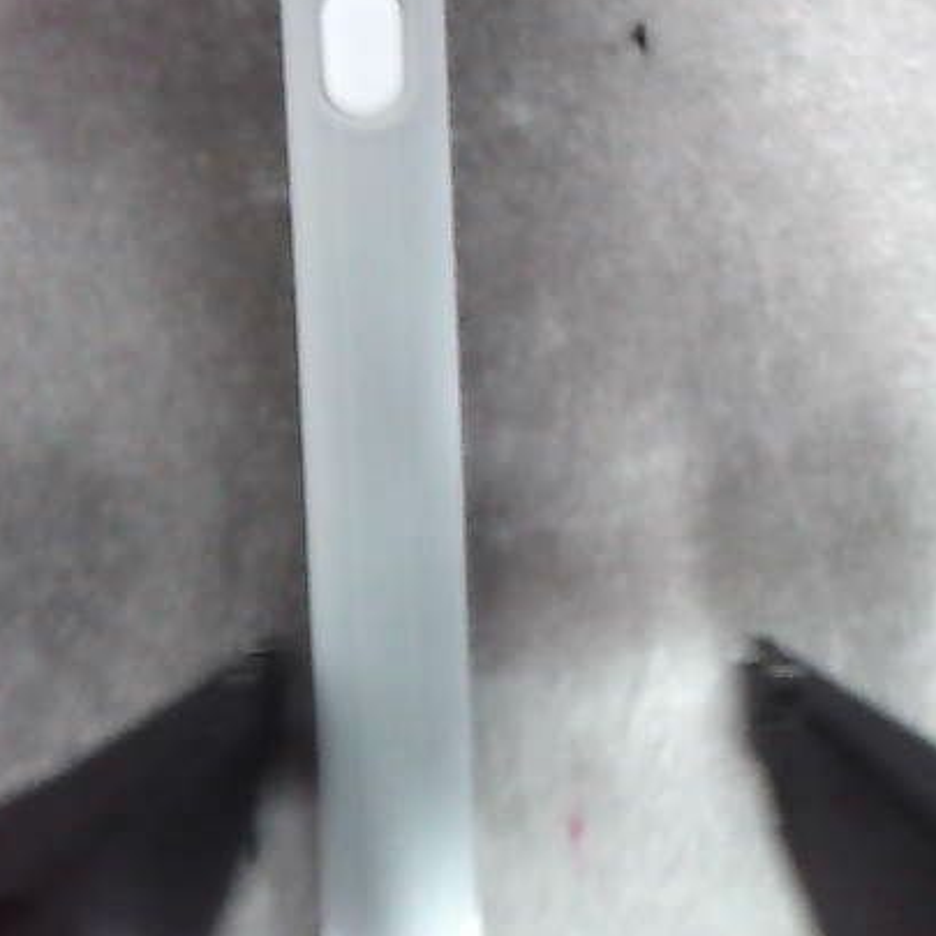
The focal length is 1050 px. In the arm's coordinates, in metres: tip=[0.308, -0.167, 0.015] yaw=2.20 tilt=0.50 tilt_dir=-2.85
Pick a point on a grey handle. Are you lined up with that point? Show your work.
Grey handle: pixel (375, 488)
Going straight down, the gripper lands at: (506, 671)
Offset right in the picture: about -0.018 m
Offset up in the picture: about 0.023 m
Picture right, in the arm's axes = (cos(yaw), sin(yaw)) = (cos(2.20), sin(2.20)) = (-0.589, 0.808)
Picture up, in the arm's axes = (-sin(yaw), cos(yaw)) = (-0.808, -0.589)
Move = offset right * picture right + offset up * picture up = -0.018 * (-0.589, 0.808) + 0.023 * (-0.808, -0.589) = (-0.008, -0.028) m
Target = tip + move = (0.308, -0.167) + (-0.008, -0.028) = (0.300, -0.195) m
Length of the move = sqrt((-0.008)^2 + (-0.028)^2) = 0.029 m
Lined up (within 0.02 m)? 0.029 >= 0.02, so no
